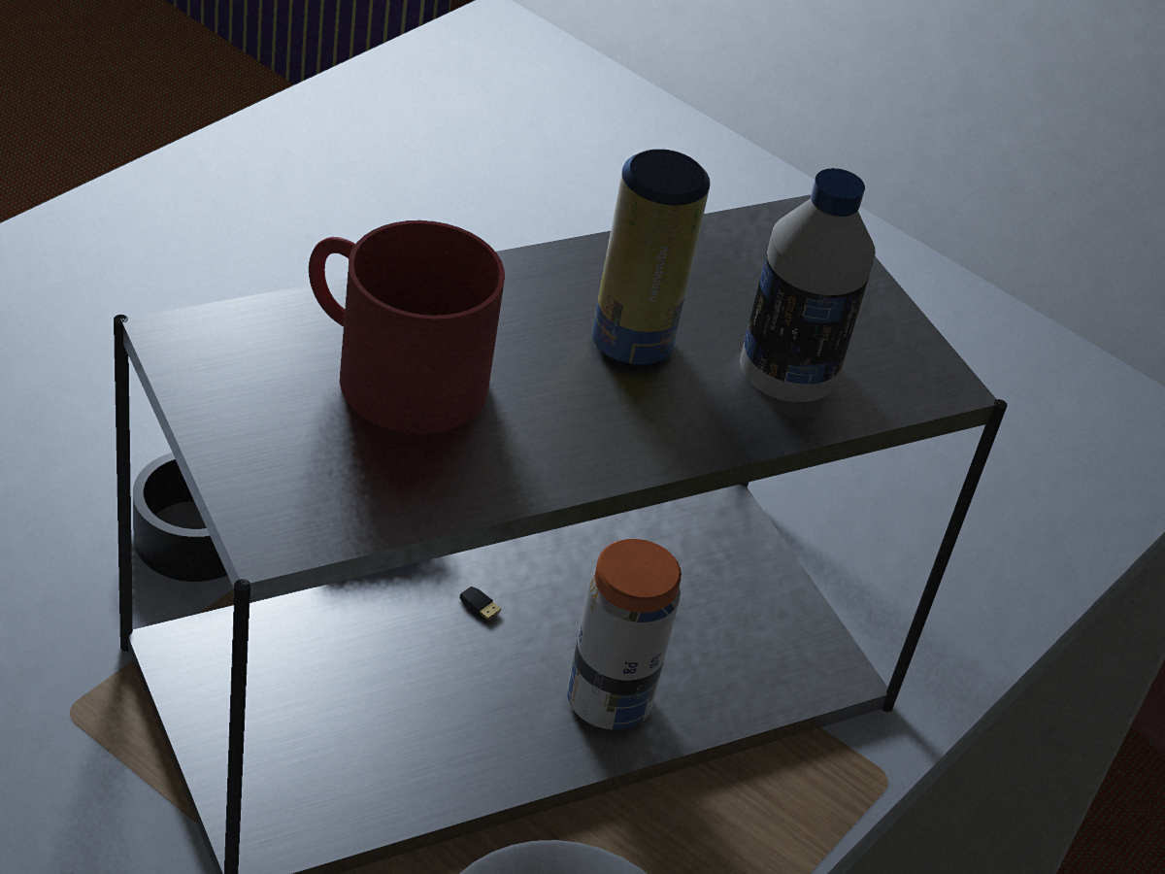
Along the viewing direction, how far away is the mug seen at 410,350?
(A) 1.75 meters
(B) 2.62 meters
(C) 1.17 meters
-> C
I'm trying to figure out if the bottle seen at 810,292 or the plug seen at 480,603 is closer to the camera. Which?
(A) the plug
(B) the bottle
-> B
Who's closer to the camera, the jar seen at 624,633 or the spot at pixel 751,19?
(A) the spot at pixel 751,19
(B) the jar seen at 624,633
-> B
